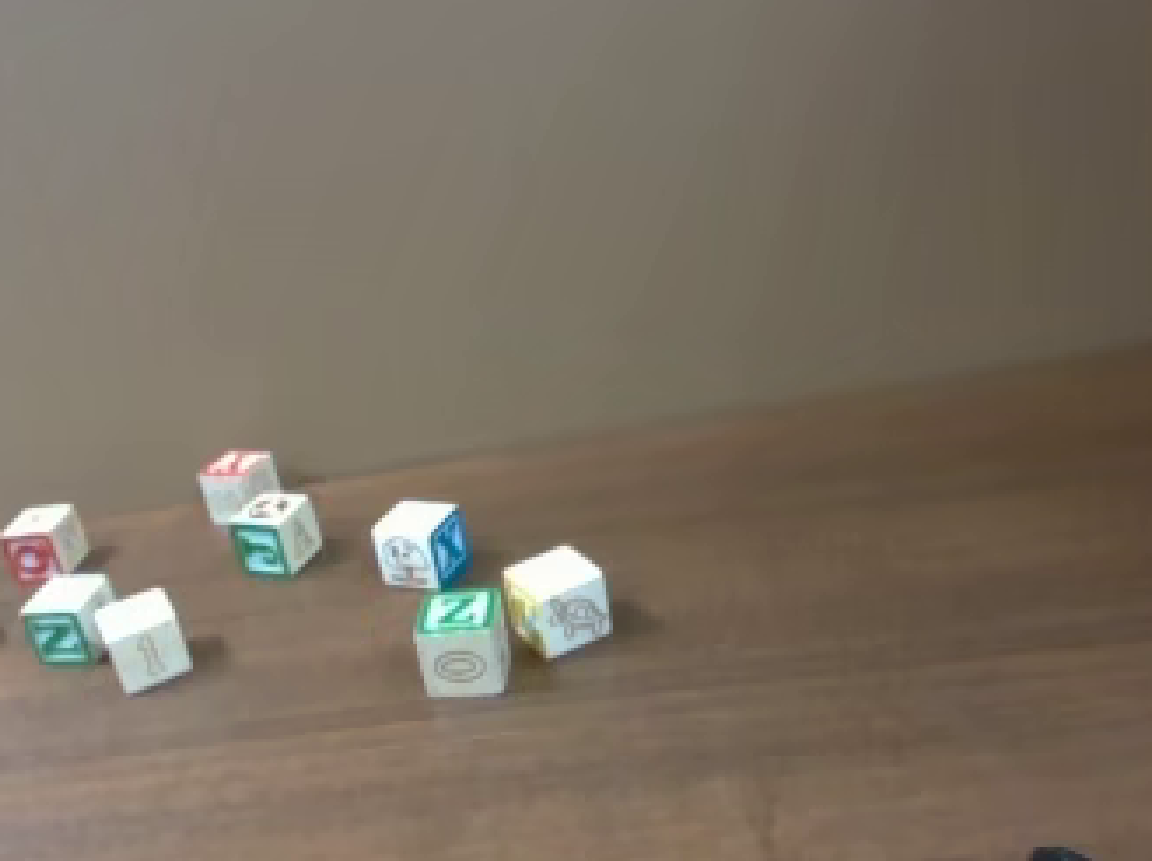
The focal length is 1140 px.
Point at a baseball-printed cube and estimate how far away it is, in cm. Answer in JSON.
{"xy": [554, 582], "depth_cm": 44.6}
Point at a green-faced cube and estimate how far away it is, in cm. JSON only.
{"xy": [460, 642], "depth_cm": 43.0}
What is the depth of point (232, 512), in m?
0.61
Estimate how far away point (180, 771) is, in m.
0.43
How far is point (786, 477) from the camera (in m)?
0.55
